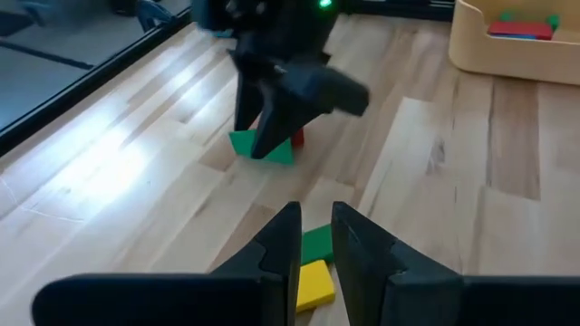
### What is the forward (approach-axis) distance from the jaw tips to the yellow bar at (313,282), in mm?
64 mm

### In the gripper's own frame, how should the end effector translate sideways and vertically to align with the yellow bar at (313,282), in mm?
right by 4 mm, down by 88 mm

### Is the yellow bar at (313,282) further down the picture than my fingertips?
yes

